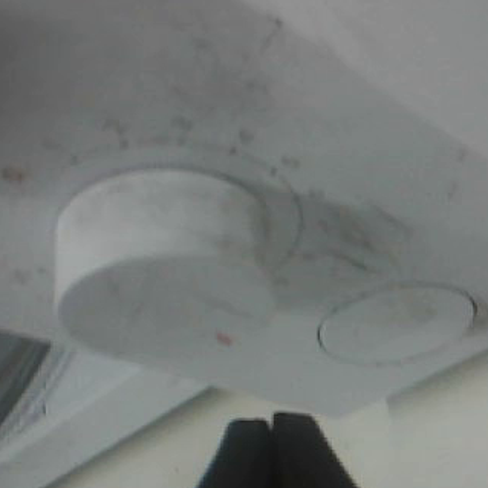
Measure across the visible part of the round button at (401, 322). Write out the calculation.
Physical span ≈ 3.5 cm
Opposite edges: (320, 341), (474, 307)
Span in pixels = √((474 − 320)² + (341 − 307)²) = 158 px
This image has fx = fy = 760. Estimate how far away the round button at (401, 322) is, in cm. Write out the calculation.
Distance from the camera = focal length × physical span / span in pixels = 760 × 3.5 / 158 = 16.8 cm
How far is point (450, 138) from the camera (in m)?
0.125
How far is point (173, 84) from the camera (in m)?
0.108
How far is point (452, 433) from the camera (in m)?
0.210
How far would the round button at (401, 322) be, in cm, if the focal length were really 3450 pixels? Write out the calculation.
Distance from the camera = focal length × physical span / span in pixels = 3450 × 3.5 / 158 = 76.4 cm
